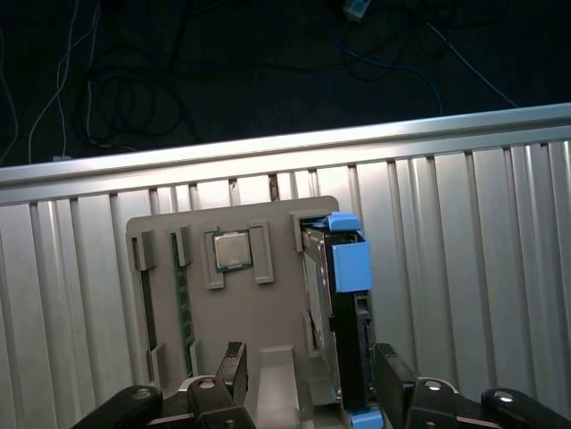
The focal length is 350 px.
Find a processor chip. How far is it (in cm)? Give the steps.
Position in the image: (233, 250)
Edges: (230, 233), (234, 269)
Size in the image = sqrt((234 - 230)^2 + (269 - 233)^2) = 36 px
Actual size ≈ 3.5 cm
Distance = focal length * actual size / size in the image = 350 * 3.5 / 36 = 34.0 cm
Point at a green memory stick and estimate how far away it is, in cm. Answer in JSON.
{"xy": [182, 303], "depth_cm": 32.1}
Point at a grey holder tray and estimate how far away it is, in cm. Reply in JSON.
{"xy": [277, 308], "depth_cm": 34.2}
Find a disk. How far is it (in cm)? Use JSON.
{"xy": [345, 308], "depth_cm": 19.6}
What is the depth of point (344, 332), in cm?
19.6
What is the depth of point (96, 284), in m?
0.349
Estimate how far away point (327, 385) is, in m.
0.327
